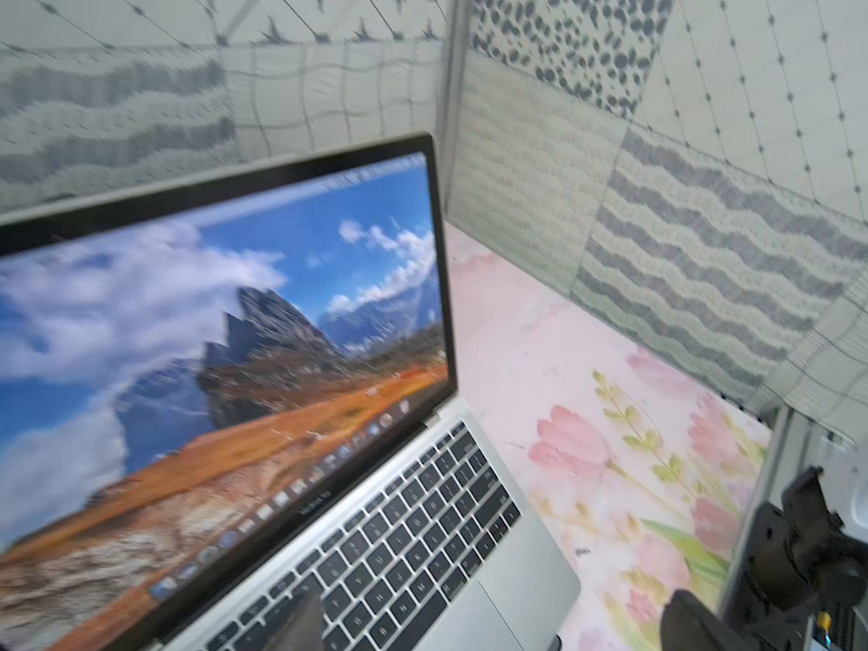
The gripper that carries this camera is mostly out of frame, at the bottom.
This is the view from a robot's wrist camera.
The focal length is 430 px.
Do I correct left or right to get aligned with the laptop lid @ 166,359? left
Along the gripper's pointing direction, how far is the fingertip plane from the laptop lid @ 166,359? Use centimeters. 11.9 cm
